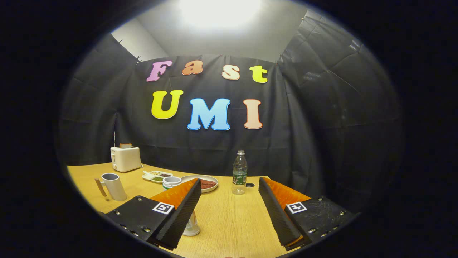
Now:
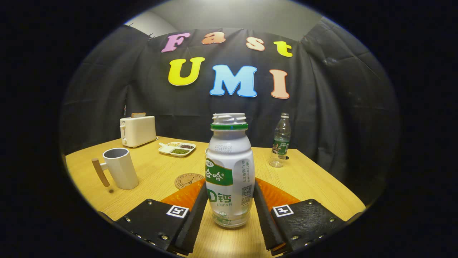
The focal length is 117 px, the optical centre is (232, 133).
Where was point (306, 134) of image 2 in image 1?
[280, 160]
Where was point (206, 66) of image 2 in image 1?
[185, 100]
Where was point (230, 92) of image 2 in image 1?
[205, 126]
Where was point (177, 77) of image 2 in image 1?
[159, 110]
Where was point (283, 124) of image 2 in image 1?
[240, 160]
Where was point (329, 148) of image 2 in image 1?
[303, 171]
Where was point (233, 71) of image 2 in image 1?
[208, 105]
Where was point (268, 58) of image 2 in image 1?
[243, 87]
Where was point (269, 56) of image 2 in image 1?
[243, 84]
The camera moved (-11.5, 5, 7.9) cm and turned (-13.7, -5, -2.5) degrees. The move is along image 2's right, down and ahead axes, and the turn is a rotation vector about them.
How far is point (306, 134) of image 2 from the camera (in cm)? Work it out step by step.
Match in image 1: (280, 160)
Lens distortion: too large to triangulate
Depth by eye ≈ 76.7 cm
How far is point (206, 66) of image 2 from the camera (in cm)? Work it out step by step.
Match in image 1: (185, 100)
Lens distortion: too large to triangulate
Depth by eye ≈ 81.0 cm
